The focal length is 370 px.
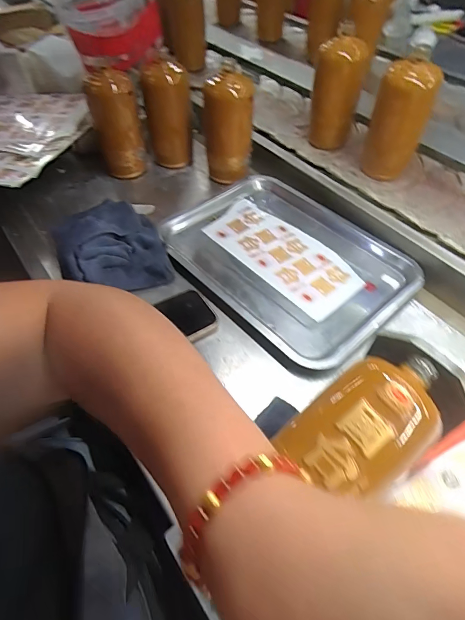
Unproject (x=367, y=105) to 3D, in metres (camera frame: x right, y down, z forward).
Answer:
(0.262, -0.396, 0.723)

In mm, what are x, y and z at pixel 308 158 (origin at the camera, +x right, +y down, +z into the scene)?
(145, -287, 707)

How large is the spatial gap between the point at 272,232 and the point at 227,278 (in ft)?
0.43

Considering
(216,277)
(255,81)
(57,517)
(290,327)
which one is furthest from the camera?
(255,81)

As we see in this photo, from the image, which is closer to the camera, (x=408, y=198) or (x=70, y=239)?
(x=70, y=239)

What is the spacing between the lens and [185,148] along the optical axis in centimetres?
86.1

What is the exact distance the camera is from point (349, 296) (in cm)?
53.2

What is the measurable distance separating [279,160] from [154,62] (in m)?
0.27

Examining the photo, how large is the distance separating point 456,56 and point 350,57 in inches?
29.20

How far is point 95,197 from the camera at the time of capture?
26.93 inches

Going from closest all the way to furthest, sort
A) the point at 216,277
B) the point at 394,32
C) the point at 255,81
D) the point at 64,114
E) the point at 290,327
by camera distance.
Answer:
the point at 290,327
the point at 216,277
the point at 64,114
the point at 255,81
the point at 394,32

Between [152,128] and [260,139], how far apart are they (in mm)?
238

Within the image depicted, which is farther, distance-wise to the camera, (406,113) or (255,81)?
(255,81)

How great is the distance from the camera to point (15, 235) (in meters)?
0.62

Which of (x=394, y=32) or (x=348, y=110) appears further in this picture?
(x=394, y=32)

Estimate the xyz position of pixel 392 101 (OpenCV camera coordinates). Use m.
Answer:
(0.251, -0.328, 0.585)

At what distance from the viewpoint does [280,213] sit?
0.66m

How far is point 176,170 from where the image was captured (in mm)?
736

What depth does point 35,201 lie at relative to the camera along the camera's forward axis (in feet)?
2.21

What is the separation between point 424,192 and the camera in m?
0.63

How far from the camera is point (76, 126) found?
0.69 metres

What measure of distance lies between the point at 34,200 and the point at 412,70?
648 millimetres
